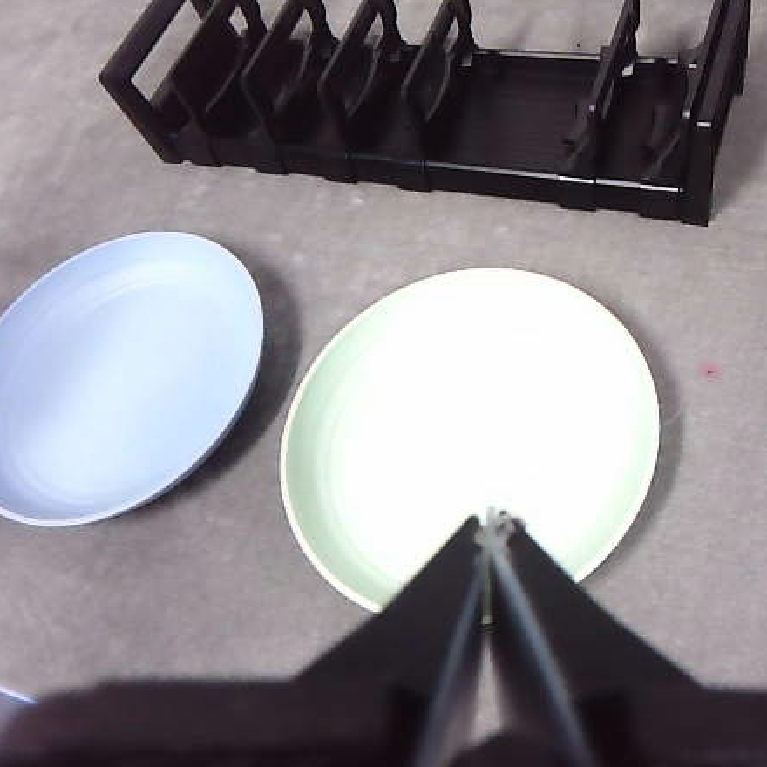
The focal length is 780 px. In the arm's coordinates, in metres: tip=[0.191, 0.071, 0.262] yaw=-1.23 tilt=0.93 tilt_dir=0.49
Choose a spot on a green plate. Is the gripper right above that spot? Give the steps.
Green plate: pixel (471, 427)
Going straight down, the gripper lands at: (601, 733)
Gap right in the picture ≈ -0.062 m
Gap up in the picture ≈ 0.154 m
Picture right, in the arm's axes = (cos(yaw), sin(yaw)) = (cos(-1.23), sin(-1.23)) = (0.334, -0.942)
Picture up, in the arm's axes = (-sin(yaw), cos(yaw)) = (0.942, 0.334)
Move = gap right × picture right + gap up × picture up = -0.062 × (0.334, -0.942) + 0.154 × (0.942, 0.334) = (0.124, 0.110) m
New position = tip + move = (0.191, 0.071) + (0.124, 0.110) = (0.315, 0.181) m
Length of the move = √(0.124² + 0.110²) = 0.166 m
Lined up (within 0.02 m)? 0.166 ≥ 0.02, so no
